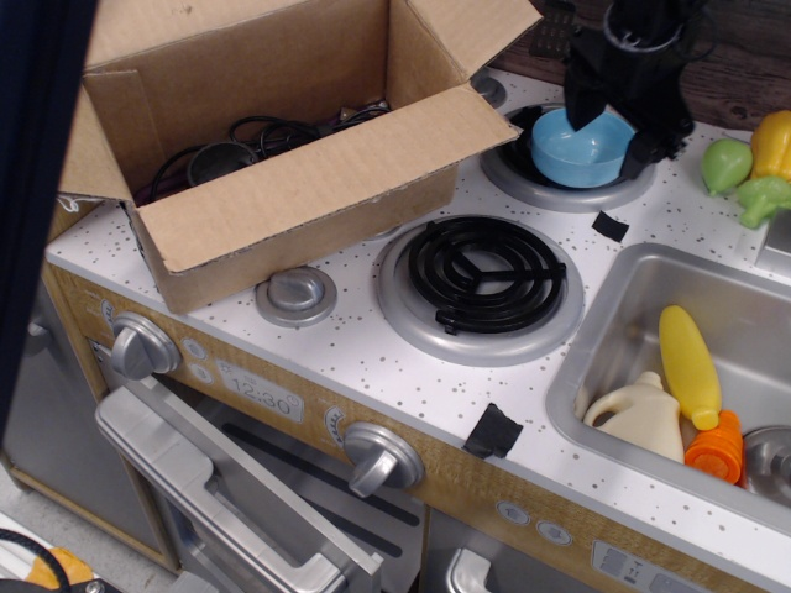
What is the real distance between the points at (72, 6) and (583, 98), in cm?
41.0
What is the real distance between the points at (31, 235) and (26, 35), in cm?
4.1
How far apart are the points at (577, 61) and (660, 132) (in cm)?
7.3
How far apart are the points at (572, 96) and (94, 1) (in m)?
0.395
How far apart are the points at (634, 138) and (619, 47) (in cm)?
6.8
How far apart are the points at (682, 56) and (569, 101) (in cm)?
8.0
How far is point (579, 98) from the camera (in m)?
0.493
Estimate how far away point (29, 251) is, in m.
0.158
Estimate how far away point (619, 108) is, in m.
0.469
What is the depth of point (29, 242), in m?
0.157
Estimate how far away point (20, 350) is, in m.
0.168
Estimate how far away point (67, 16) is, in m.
0.140
